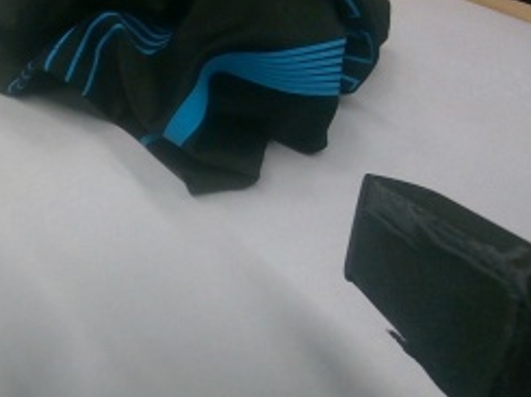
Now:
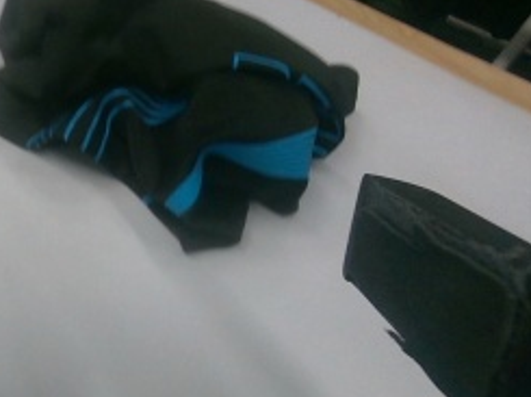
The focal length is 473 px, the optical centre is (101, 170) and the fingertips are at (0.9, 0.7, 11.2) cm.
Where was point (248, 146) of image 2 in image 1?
[259, 56]
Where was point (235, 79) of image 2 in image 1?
out of view
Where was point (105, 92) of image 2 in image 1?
[93, 17]
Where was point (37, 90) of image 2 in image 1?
[13, 17]
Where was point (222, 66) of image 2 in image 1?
out of view
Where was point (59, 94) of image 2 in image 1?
[39, 22]
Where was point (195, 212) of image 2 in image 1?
[199, 140]
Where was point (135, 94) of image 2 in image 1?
[128, 19]
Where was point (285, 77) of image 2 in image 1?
out of view
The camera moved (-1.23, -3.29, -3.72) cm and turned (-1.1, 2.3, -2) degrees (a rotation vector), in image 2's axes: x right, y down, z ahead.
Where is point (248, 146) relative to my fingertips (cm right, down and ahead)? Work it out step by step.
Same point in image 1: (259, 56)
Lens distortion: small
Without the rotation = (259, 56) rotated by (1.1, -2.3, 2) degrees = (243, 53)
Parallax in y = 53 - 146 = -93 px
Pixels from centre = 53 - 170 = -117 px
Depth = (focal length · move down - pixels from centre · move ahead) / parallax = (473 · (-3.29) - (-117) · (-3.72)) / (-93) = (-1556.17 - 435.24) / (-93) = -1991.41 / (-93) = 21.4 cm
Right of the camera = (x - centre x) · depth / focal length = (248 - 101) · 21.4 / 473 = 6.7 cm
Down from the camera = (y - centre y) · depth / focal length = (146 - 170) · 21.4 / 473 = -1.1 cm
Offset = (right, down, depth) - fingertips = (6.7, -1.1, 21.4) - (0.9, 0.7, 11.2) = (5.8, -1.8, 10.2) cm
Between the fingers? no
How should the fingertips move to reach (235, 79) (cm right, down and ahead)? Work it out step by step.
Same point in image 1: out of view, so can't triangulate
Estimated depth ≈ 22.3 cm
Right of the camera = (x - centre x) · depth / focal length = (235 - 101) · 22.3 / 473 = 6.3 cm
Down from the camera = (y - centre y) · depth / focal length = (79 - 170) · 22.3 / 473 = -4.3 cm
Offset = (right, down, depth) - fingertips = (6.3, -4.3, 22.3) - (0.9, 0.7, 11.2) = (5.4, -5.0, 11.1) cm
Between the fingers? no
